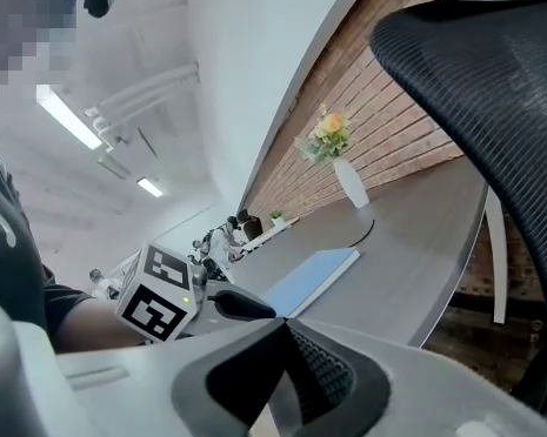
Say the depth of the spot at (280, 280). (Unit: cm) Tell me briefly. 42.2 cm from the camera.
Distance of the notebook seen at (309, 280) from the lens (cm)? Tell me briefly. It's 31.2 cm away.
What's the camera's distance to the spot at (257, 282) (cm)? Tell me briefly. Estimated at 50.8 cm.
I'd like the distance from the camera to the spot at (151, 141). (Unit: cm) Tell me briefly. 266.7 cm.
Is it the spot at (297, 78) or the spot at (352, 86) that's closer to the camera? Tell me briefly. The spot at (352, 86), I think.
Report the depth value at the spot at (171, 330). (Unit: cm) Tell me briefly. It's about 14.2 cm away.
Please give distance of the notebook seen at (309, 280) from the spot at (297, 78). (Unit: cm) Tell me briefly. It comes to 91.8 cm.
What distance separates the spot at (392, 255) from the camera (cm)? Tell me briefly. About 23.7 cm.
